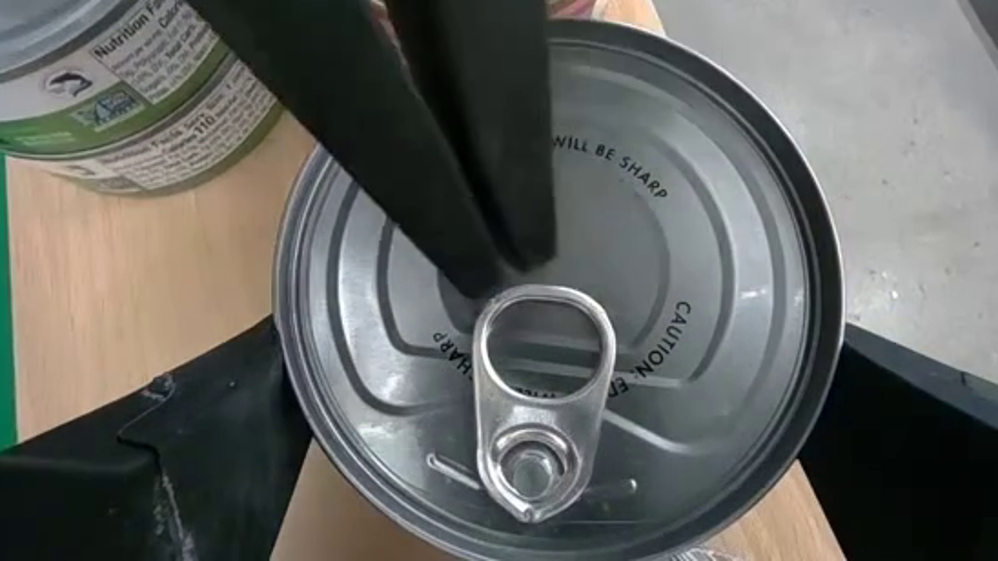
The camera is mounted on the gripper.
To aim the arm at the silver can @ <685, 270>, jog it 1.6cm to the right and 2.1cm up.
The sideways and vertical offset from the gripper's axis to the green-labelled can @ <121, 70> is 8.9cm to the left and 4.5cm up.
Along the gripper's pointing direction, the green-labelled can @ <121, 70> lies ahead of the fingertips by 2.9cm.
